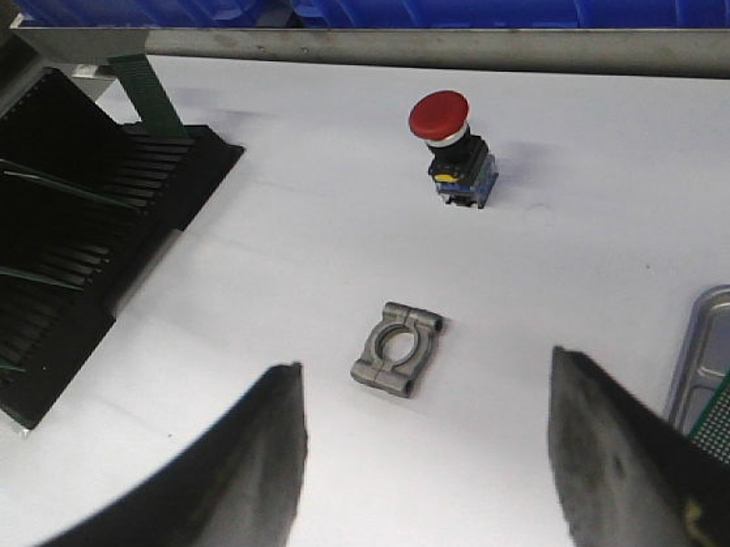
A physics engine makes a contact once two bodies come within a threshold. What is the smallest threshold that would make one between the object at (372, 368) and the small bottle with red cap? 7.8 centimeters
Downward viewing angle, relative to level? 48°
